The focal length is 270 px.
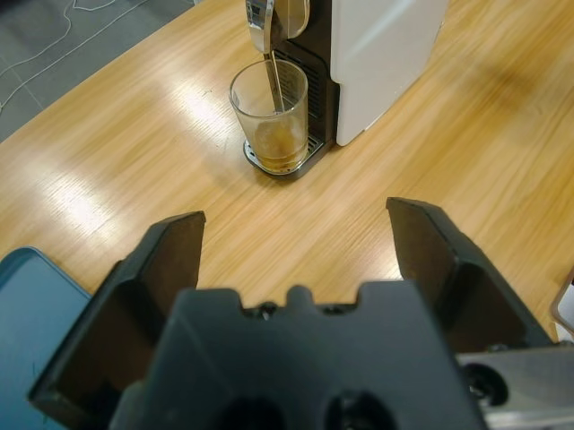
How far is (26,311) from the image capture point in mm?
289

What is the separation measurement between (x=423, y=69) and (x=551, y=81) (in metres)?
0.174

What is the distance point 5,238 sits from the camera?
0.326 metres

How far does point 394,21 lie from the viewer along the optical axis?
230 mm

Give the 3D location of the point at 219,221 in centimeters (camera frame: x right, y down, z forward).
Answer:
(-8.6, -1.2, 31.0)

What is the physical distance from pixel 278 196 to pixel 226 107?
0.544ft

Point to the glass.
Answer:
(270, 117)

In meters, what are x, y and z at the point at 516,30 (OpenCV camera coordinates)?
(0.338, -0.305, 0.386)

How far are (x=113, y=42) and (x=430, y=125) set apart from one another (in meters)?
2.222

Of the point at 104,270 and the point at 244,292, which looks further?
the point at 104,270

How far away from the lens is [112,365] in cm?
6.6

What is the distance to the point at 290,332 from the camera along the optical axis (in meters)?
0.049

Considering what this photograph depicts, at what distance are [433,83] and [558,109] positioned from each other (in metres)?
0.158

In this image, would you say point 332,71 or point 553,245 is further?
point 553,245

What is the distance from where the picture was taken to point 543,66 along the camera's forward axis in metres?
0.356

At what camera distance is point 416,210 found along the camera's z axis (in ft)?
0.332

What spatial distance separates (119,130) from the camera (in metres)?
0.375

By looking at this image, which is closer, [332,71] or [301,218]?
[332,71]
